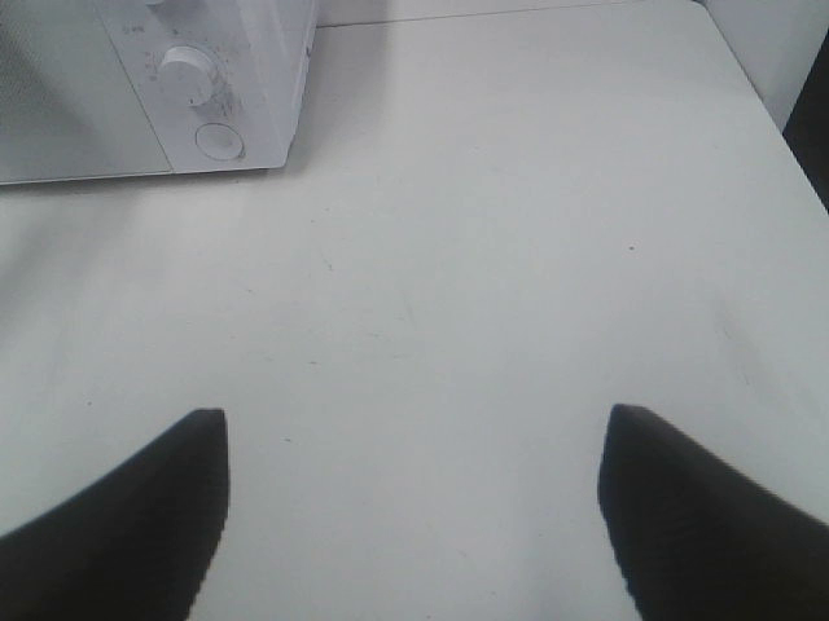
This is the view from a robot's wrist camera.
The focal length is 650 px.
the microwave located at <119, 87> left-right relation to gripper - Left
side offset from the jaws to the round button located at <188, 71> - 0.14 metres left
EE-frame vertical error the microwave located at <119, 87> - 0.04 metres up
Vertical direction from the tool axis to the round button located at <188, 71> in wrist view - Up
